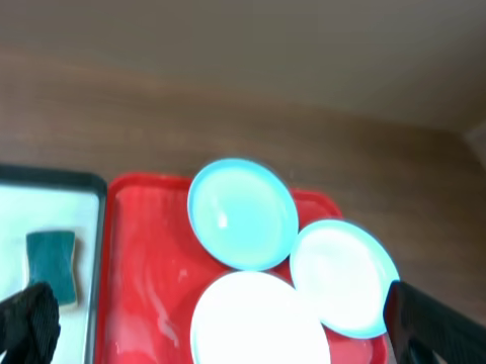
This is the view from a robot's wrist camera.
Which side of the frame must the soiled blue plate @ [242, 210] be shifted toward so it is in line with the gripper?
left
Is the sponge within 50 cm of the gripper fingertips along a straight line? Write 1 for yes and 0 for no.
1
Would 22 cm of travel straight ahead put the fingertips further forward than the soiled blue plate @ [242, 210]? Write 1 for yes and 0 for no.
0
